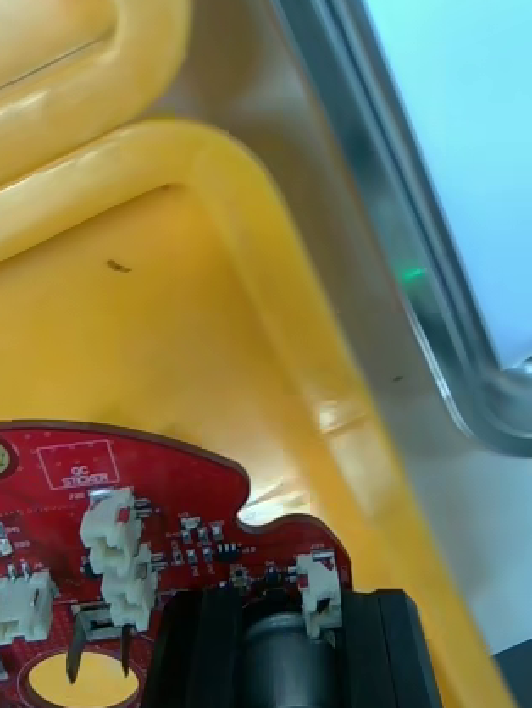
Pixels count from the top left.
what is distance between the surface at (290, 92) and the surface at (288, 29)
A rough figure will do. 0.04 meters
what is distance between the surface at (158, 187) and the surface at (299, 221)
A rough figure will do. 0.08 meters
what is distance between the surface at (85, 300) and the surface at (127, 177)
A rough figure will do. 0.09 meters
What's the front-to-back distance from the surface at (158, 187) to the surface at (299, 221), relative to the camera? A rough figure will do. 0.08 meters
